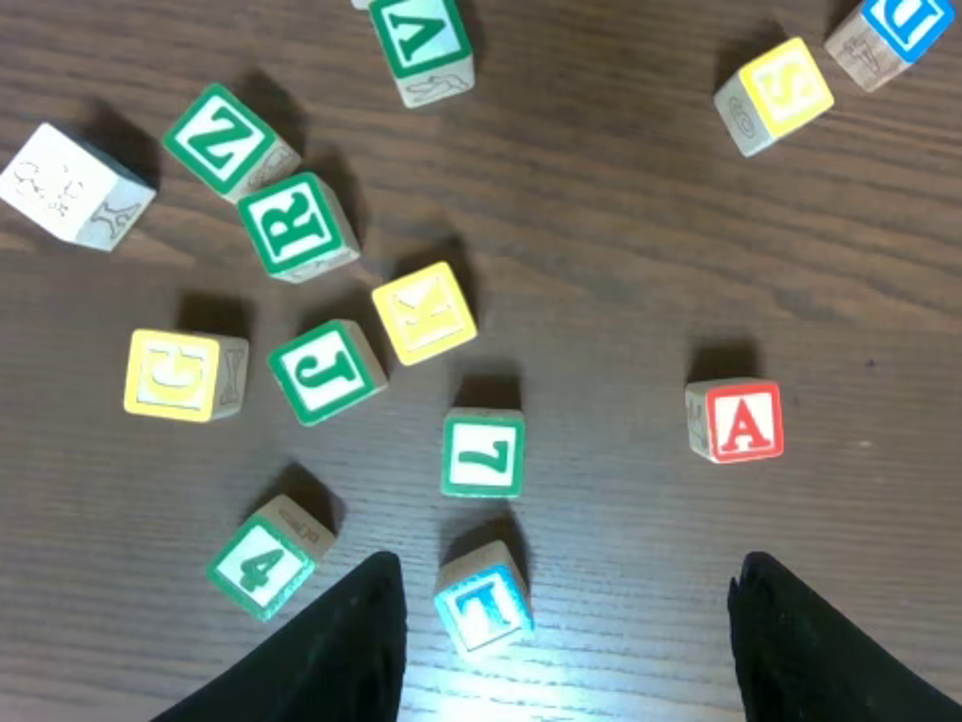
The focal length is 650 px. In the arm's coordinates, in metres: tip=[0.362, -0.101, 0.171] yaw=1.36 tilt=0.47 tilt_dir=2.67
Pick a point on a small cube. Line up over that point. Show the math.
Small cube: at (482, 594)
Going straight down, the gripper lands at: (511, 449)
Error right in the picture ≈ -0.011 m
Error up in the picture ≈ -0.054 m
Picture right, in the arm's axes = (cos(yaw), sin(yaw)) = (cos(1.36), sin(1.36)) = (0.209, 0.978)
Picture up, in the arm's axes = (-sin(yaw), cos(yaw)) = (-0.978, 0.209)
Move = error right × picture right + error up × picture up = -0.011 × (0.209, 0.978) + (-0.054) × (-0.978, 0.209) = (0.051, -0.022) m
Target = tip + move = (0.362, -0.101) + (0.051, -0.022) = (0.413, -0.123) m
Length of the move = √(0.051² + (-0.022)²) = 0.056 m
Lined up before moving (within 0.02 m)? 0.056 ≥ 0.02, so no
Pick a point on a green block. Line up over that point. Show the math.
Green block: at (486, 432)
Going straight down, the gripper lands at: (511, 449)
Error right in the picture ≈ -0.009 m
Error up in the picture ≈ 0.006 m
Picture right, in the arm's axes = (cos(yaw), sin(yaw)) = (cos(1.36), sin(1.36)) = (0.209, 0.978)
Picture up, in the arm's axes = (-sin(yaw), cos(yaw)) = (-0.978, 0.209)
Move = error right × picture right + error up × picture up = -0.009 × (0.209, 0.978) + 0.006 × (-0.978, 0.209) = (-0.008, -0.008) m
Target = tip + move = (0.362, -0.101) + (-0.008, -0.008) = (0.354, -0.109) m
Length of the move = √((-0.008)² + (-0.008)²) = 0.011 m
Lined up before moving (within 0.02 m)? 0.011 < 0.02, so yes
